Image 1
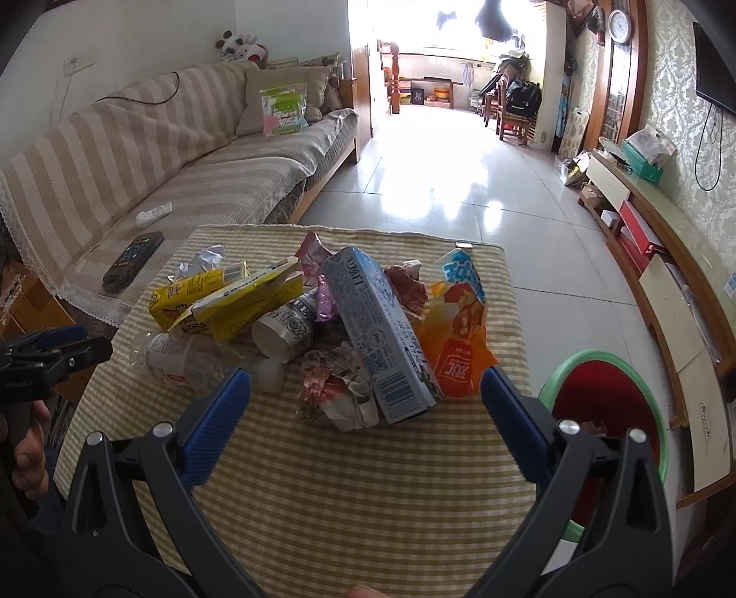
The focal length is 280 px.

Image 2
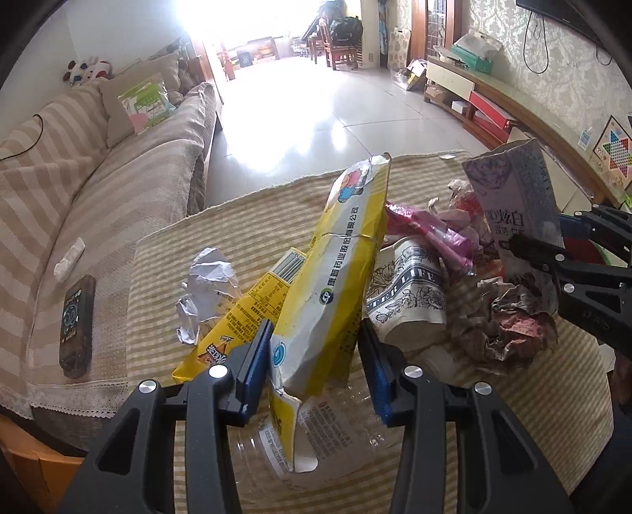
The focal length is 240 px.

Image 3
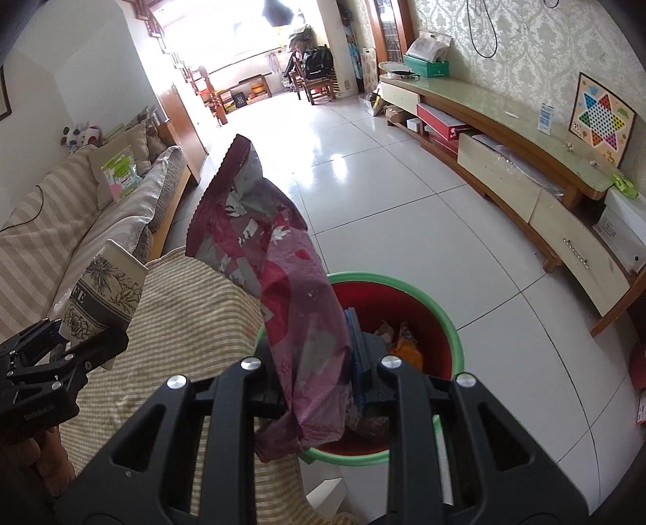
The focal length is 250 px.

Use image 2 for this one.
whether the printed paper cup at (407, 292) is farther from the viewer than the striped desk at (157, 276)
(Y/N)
N
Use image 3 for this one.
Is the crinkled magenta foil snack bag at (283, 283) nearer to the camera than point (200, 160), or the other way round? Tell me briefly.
Closer: the crinkled magenta foil snack bag at (283, 283)
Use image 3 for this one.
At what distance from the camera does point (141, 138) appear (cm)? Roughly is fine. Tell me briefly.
Approximately 116 cm.
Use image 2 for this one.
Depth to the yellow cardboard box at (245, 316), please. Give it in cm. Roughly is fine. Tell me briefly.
Depth: 15 cm.
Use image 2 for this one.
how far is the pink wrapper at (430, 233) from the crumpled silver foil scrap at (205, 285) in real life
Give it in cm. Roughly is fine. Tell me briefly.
Close to 18 cm.
